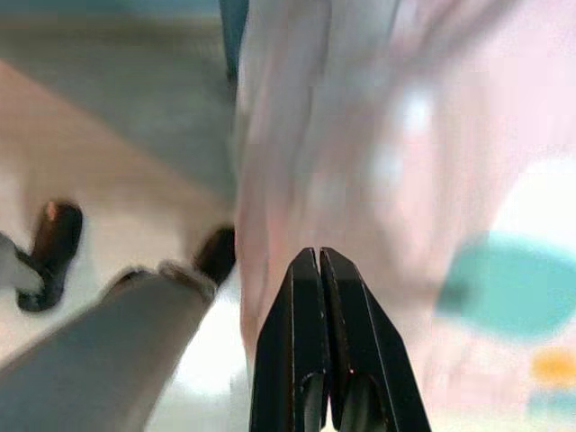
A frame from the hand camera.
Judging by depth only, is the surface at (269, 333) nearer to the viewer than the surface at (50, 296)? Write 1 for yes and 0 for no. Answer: 1
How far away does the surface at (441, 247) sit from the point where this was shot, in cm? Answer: 14.9
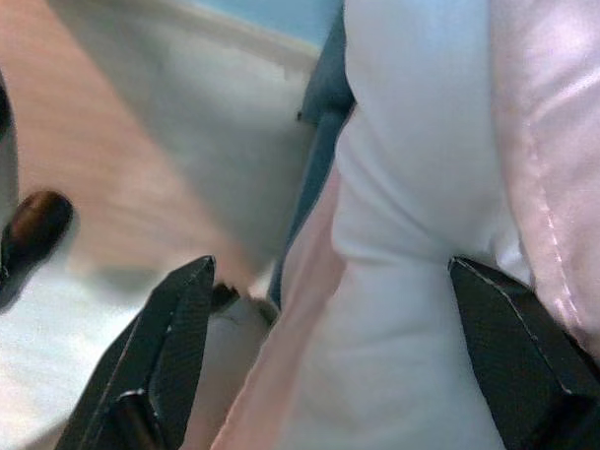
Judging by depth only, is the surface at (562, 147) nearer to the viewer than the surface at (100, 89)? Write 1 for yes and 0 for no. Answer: 1
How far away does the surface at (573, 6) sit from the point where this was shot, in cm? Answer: 8.3
